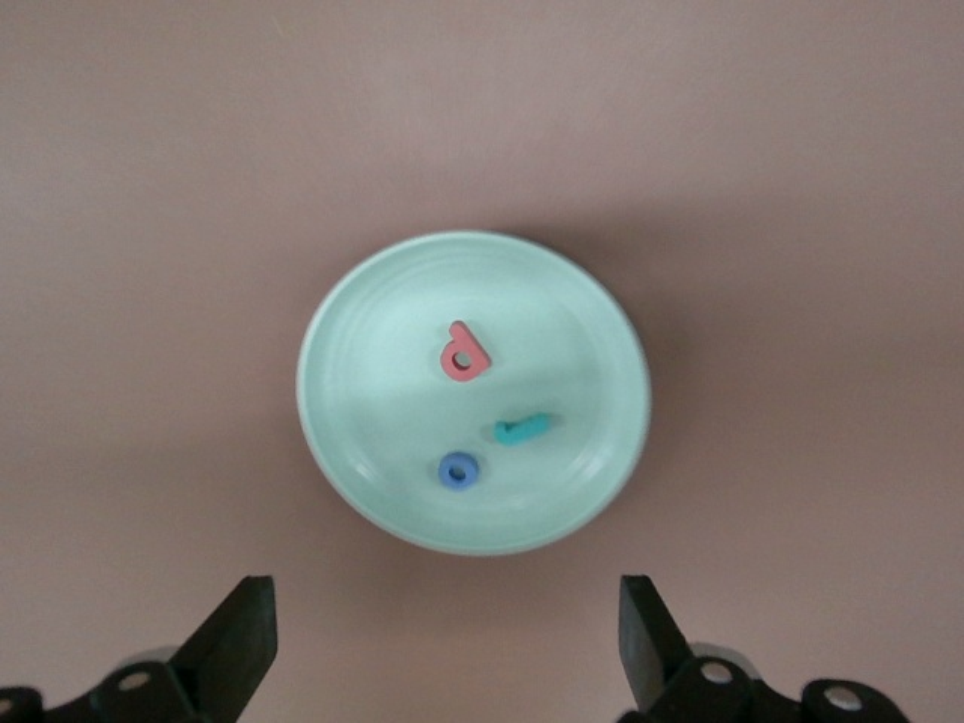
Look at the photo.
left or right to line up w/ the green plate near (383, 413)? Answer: left
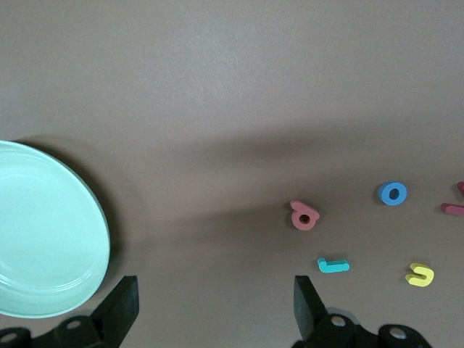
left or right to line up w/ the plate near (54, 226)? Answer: left
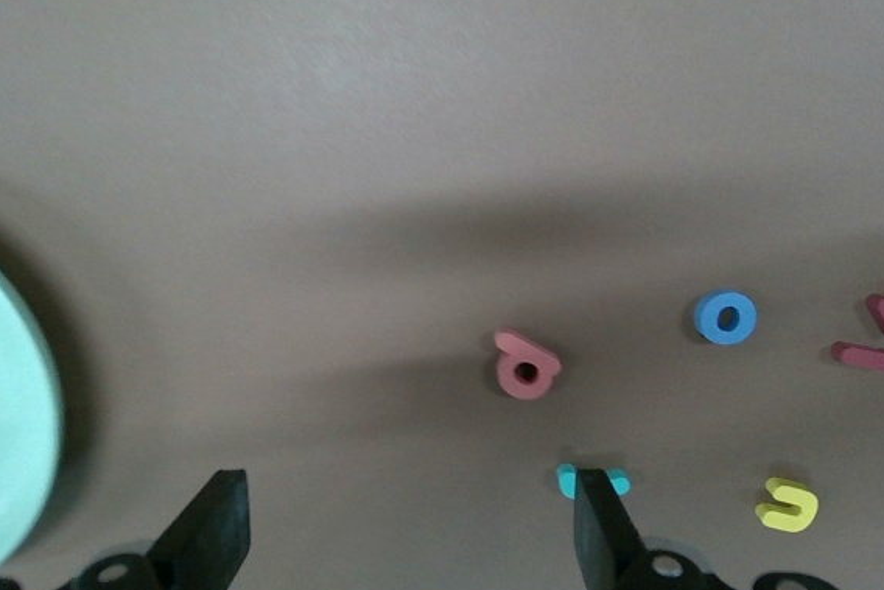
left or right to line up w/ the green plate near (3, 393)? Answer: left
